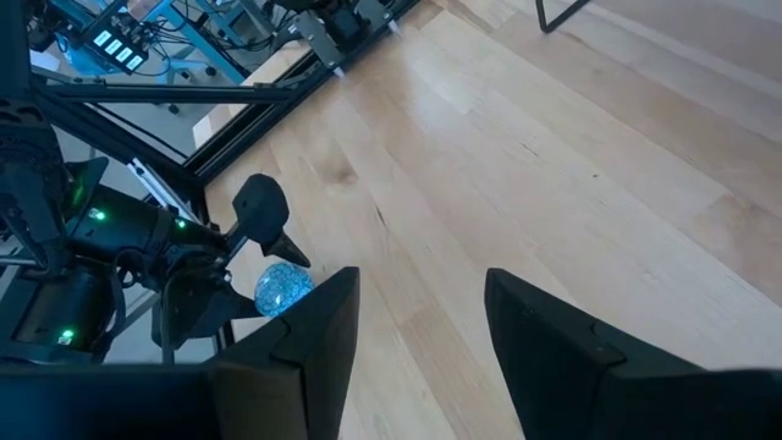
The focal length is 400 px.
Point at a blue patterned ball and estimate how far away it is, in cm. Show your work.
Pixel: (288, 280)
Edges: (255, 305), (302, 269)
Apparent size = sqrt((302 - 255)^2 + (305 - 269)^2) = 59 px
Physical size: about 5.7 cm
Depth = focal length * physical size / apparent size = 400 * 5.7 / 59 = 38.6 cm
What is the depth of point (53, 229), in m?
0.26
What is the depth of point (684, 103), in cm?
34.3
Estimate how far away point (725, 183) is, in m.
0.30
